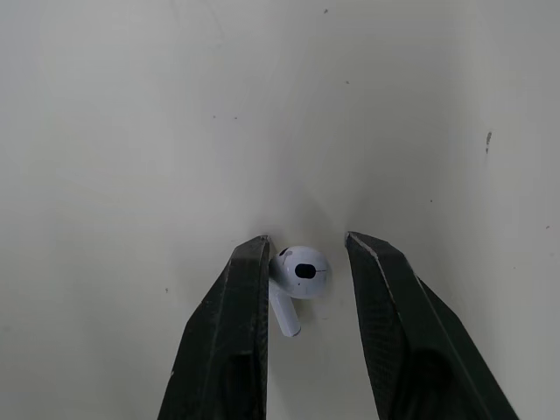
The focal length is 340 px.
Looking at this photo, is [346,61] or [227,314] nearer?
[227,314]

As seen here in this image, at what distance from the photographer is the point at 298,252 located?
9.8 centimetres

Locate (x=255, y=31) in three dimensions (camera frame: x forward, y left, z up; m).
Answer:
(0.091, 0.007, 0.048)

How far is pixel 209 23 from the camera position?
0.090 meters

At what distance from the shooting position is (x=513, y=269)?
108 mm

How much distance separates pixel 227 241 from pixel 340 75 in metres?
0.057

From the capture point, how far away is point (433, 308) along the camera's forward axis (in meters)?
0.065

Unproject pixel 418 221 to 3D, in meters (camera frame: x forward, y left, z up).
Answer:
(0.103, -0.042, -0.003)

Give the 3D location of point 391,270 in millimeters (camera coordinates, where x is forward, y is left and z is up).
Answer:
(72, -23, -13)

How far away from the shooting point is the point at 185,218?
0.328 feet

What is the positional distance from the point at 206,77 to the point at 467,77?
0.241 ft

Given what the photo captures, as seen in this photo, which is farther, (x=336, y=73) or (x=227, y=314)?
(x=336, y=73)

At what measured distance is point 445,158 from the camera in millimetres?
100

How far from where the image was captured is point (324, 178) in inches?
3.90

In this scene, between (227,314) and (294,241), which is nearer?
(227,314)

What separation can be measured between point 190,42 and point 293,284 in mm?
72

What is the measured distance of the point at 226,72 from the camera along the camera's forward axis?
0.092 meters

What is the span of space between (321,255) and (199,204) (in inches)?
1.53

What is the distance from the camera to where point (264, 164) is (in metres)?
0.098

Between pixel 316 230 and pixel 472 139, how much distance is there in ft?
0.175
